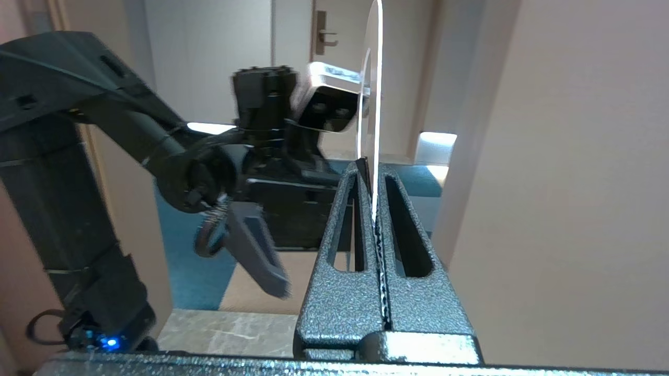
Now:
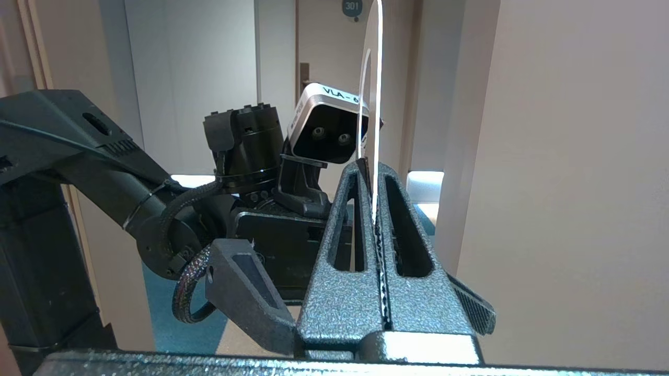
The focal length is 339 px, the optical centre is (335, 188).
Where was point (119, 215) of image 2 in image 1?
[138, 154]
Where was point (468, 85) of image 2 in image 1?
[488, 46]
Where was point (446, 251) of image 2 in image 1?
[449, 213]
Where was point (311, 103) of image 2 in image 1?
moved
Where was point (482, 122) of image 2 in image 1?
[498, 86]
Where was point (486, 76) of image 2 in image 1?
[507, 37]
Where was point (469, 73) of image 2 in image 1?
[490, 33]
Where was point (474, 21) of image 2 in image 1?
out of view
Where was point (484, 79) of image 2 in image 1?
[504, 40]
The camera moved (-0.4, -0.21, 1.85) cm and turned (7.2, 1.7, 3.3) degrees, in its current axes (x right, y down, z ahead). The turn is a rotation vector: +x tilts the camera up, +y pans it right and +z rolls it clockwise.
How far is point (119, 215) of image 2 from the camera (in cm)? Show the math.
Match in image 1: (138, 154)
Lens distortion: small
Corrected for the turn = (138, 154) rotated by (-7.2, -1.7, -3.3) degrees = (124, 208)
Parallax in y = 208 - 215 = -7 px, too small to triangulate
Estimated depth: about 26.5 cm
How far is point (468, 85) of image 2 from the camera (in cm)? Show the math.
Match in image 1: (488, 46)
Lens distortion: small
Corrected for the turn = (488, 46) rotated by (-7.2, -1.7, -3.3) degrees = (463, 88)
Parallax in x = 463 - 468 = -5 px, too small to triangulate
Estimated depth: about 76.7 cm
